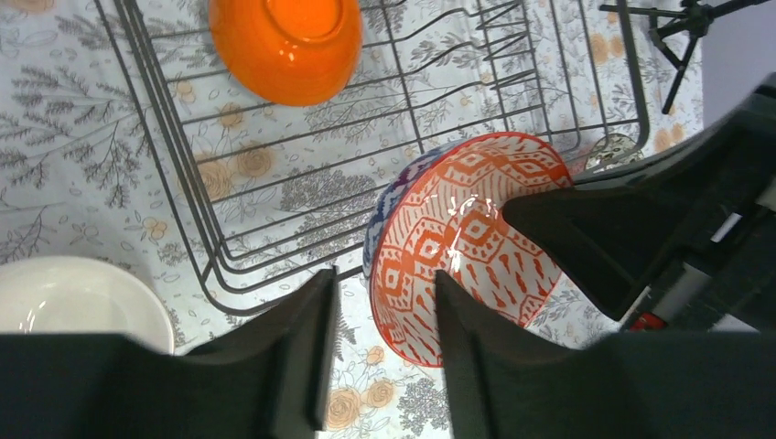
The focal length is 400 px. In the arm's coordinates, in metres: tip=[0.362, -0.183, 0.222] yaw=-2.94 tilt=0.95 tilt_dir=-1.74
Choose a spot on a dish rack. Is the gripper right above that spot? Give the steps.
Dish rack: at (273, 224)
Where the gripper would land: (277, 244)
Offset right in the picture ≈ -0.005 m
Offset up in the picture ≈ 0.016 m
Picture right, in the arm's axes = (cos(yaw), sin(yaw)) = (cos(-2.94), sin(-2.94)) = (-0.980, -0.200)
Picture up, in the arm's axes = (-sin(yaw), cos(yaw)) = (0.200, -0.980)
Move = offset right × picture right + offset up × picture up = -0.005 × (-0.980, -0.200) + 0.016 × (0.200, -0.980) = (0.008, -0.015) m
Target = tip + move = (0.362, -0.183) + (0.008, -0.015) = (0.370, -0.198) m
Length of the move = √(0.008² + (-0.015)²) = 0.017 m
Lined up (within 0.02 m)? 0.017 < 0.02, so yes
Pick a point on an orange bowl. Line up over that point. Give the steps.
Orange bowl: at (286, 41)
Where the gripper would land: (277, 244)
Offset right in the picture ≈ -0.009 m, after correcting for the viewing angle (in raw pixels, the point is right of the landing spot)
Offset up in the picture ≈ 0.141 m
Picture right, in the arm's axes = (cos(yaw), sin(yaw)) = (cos(-2.94), sin(-2.94)) = (-0.980, -0.200)
Picture up, in the arm's axes = (-sin(yaw), cos(yaw)) = (0.200, -0.980)
Move = offset right × picture right + offset up × picture up = -0.009 × (-0.980, -0.200) + 0.141 × (0.200, -0.980) = (0.037, -0.136) m
Target = tip + move = (0.362, -0.183) + (0.037, -0.136) = (0.399, -0.319) m
Length of the move = √(0.037² + (-0.136)²) = 0.141 m
Lined up already (within 0.02 m)? 0.141 ≥ 0.02, so no
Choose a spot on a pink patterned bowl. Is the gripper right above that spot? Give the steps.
Pink patterned bowl: at (448, 233)
Where the gripper would land: (277, 244)
Offset right in the picture ≈ 0.060 m
Offset up in the picture ≈ 0.013 m
Picture right, in the arm's axes = (cos(yaw), sin(yaw)) = (cos(-2.94), sin(-2.94)) = (-0.980, -0.200)
Picture up, in the arm's axes = (-sin(yaw), cos(yaw)) = (0.200, -0.980)
Move = offset right × picture right + offset up × picture up = 0.060 × (-0.980, -0.200) + 0.013 × (0.200, -0.980) = (-0.056, -0.025) m
Target = tip + move = (0.362, -0.183) + (-0.056, -0.025) = (0.306, -0.208) m
Length of the move = √((-0.056)² + (-0.025)²) = 0.061 m
Lined up (within 0.02 m)? 0.061 ≥ 0.02, so no
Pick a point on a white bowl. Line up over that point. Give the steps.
White bowl: at (69, 294)
Where the gripper would land: (277, 244)
Offset right in the picture ≈ -0.143 m
Offset up in the picture ≈ -0.032 m
Picture right, in the arm's axes = (cos(yaw), sin(yaw)) = (cos(-2.94), sin(-2.94)) = (-0.980, -0.200)
Picture up, in the arm's axes = (-sin(yaw), cos(yaw)) = (0.200, -0.980)
Move = offset right × picture right + offset up × picture up = -0.143 × (-0.980, -0.200) + (-0.032) × (0.200, -0.980) = (0.134, 0.060) m
Target = tip + move = (0.362, -0.183) + (0.134, 0.060) = (0.496, -0.123) m
Length of the move = √(0.134² + 0.060²) = 0.147 m
Lined up already (within 0.02 m)? 0.147 ≥ 0.02, so no
